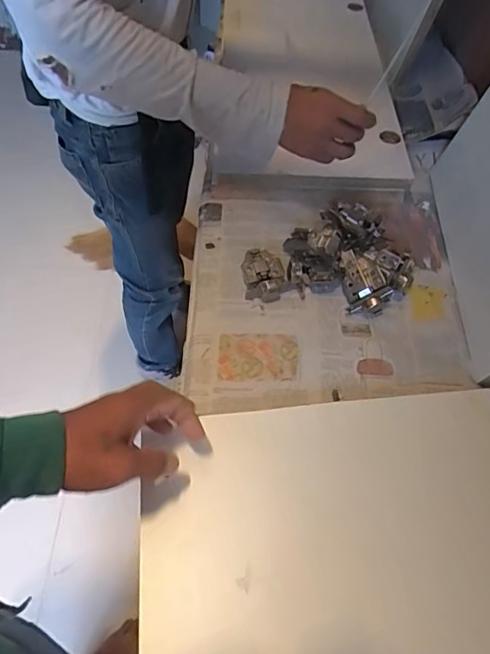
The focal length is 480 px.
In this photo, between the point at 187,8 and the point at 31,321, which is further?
the point at 31,321

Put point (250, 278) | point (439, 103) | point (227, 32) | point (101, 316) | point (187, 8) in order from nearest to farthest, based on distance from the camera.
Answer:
point (250, 278) < point (187, 8) < point (439, 103) < point (227, 32) < point (101, 316)

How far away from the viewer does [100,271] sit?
1.633m

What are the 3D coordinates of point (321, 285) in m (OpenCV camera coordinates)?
(0.103, -0.056, 0.643)

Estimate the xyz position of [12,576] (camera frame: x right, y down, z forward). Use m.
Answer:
(-0.535, 0.575, 1.104)

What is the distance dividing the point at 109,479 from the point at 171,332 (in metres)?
0.772

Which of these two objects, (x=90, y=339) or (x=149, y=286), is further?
(x=90, y=339)

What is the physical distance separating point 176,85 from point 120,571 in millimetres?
1033

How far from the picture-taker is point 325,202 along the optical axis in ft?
2.376

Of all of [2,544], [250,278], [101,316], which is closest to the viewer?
[250,278]

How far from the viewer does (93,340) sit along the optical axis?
1.848 meters

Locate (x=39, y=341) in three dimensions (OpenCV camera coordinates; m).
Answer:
(-0.790, 0.056, 1.843)

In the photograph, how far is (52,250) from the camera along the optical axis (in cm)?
174.3

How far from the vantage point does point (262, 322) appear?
0.610 meters

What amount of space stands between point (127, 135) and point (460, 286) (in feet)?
1.865

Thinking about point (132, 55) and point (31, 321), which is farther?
point (31, 321)

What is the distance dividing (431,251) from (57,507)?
1025 millimetres

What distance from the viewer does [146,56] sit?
53.3 centimetres

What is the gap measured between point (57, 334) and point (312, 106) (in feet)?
4.952

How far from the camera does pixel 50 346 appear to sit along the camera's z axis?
73.10 inches

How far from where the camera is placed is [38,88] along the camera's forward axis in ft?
2.300

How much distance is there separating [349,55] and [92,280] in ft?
3.639

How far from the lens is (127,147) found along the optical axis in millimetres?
759
